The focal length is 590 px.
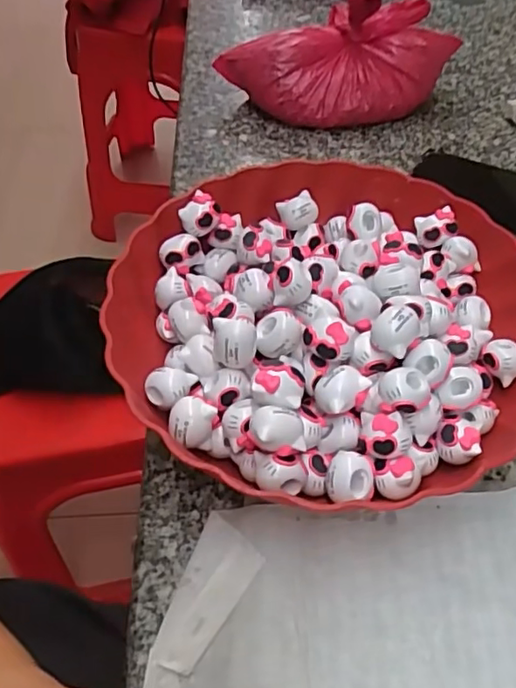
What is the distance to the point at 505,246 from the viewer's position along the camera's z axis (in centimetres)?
36.4

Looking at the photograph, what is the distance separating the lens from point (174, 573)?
10.99 inches

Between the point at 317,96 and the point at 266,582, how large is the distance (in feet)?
1.336

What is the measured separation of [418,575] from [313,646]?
5.9 centimetres

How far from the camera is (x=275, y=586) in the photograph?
0.271 m

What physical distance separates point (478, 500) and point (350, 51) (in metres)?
0.402

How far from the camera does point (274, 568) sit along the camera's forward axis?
27.6 centimetres

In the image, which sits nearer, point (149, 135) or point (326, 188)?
point (326, 188)

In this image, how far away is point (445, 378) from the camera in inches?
11.55

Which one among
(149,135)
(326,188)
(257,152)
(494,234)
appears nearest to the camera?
(494,234)

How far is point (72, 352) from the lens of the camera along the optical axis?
655 millimetres

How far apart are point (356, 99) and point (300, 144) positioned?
64 mm

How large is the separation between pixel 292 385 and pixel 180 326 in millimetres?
85

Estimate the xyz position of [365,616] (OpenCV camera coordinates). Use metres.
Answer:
(0.048, 0.123, 0.262)

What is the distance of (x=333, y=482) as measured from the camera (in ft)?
0.886

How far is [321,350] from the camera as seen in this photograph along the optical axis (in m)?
0.290

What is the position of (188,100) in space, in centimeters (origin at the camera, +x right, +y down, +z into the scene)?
(-6.5, -22.8, 55.9)

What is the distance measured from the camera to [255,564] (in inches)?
10.91

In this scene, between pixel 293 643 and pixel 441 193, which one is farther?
pixel 441 193

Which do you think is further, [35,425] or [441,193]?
[35,425]

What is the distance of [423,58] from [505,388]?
1.103 feet

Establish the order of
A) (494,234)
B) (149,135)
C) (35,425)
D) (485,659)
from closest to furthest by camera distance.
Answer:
1. (485,659)
2. (494,234)
3. (35,425)
4. (149,135)

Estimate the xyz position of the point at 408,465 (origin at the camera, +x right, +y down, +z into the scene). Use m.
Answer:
(0.071, 0.057, 0.273)
